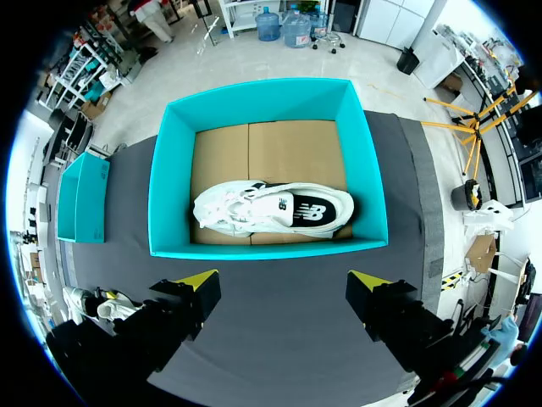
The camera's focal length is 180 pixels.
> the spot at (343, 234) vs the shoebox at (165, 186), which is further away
The spot at (343, 234)
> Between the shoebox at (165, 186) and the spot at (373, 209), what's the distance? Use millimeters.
363 mm
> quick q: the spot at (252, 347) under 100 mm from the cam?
No
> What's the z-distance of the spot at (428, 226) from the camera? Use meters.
0.354 m
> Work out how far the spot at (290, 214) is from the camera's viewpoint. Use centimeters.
26.3 cm
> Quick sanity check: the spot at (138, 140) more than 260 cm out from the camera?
No
